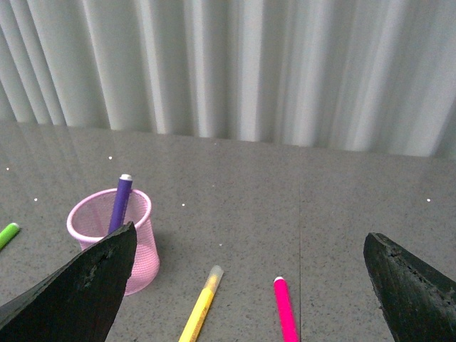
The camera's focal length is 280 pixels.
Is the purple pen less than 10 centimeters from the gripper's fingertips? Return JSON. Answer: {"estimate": false}
